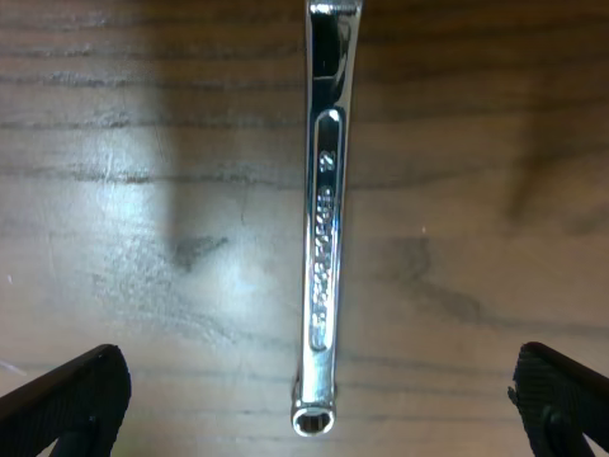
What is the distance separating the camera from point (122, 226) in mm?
110

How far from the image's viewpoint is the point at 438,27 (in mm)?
89

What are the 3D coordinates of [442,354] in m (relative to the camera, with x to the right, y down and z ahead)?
(0.048, 0.044, 0.141)

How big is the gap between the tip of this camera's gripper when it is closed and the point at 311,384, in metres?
0.044

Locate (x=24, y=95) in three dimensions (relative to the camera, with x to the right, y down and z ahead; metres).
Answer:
(-0.062, -0.030, 0.092)

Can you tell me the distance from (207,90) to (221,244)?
0.041 meters

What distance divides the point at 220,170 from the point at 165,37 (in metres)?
0.032

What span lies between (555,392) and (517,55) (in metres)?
0.073

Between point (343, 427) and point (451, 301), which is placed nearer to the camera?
point (451, 301)

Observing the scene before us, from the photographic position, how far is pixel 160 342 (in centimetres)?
13.1

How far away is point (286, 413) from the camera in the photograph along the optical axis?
0.501ft

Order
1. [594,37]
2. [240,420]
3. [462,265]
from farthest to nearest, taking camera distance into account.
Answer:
[240,420] > [462,265] > [594,37]

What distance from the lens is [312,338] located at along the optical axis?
0.415ft

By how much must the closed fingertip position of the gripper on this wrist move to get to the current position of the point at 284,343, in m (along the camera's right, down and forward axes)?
(-0.008, 0.003, 0.040)

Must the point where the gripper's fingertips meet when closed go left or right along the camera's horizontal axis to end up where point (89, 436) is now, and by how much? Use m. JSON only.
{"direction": "left", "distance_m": 0.045}

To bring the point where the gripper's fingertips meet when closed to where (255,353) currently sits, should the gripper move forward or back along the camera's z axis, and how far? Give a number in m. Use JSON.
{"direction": "forward", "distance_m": 0.041}

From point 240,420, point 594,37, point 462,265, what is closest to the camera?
point 594,37

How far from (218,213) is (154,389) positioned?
0.074m

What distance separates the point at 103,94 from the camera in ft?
0.304

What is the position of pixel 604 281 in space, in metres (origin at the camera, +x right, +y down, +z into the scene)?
(0.095, 0.017, 0.128)

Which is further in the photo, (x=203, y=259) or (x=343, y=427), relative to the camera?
(x=343, y=427)

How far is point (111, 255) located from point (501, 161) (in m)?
0.108

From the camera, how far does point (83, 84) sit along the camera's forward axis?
0.091 meters

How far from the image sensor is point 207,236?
0.369 ft

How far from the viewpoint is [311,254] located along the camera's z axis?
0.366ft

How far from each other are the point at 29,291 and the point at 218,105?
7.9 centimetres

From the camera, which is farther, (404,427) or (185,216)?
(404,427)
